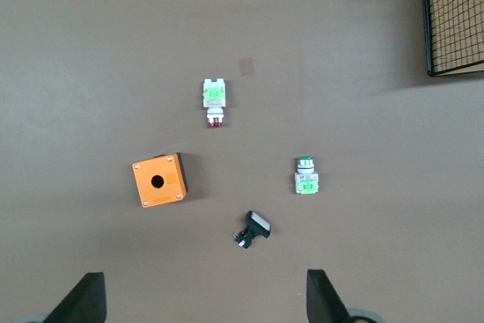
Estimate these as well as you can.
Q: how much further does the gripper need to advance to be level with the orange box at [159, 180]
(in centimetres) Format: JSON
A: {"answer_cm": 40.8}
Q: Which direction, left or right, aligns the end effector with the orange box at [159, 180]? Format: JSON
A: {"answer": "left"}
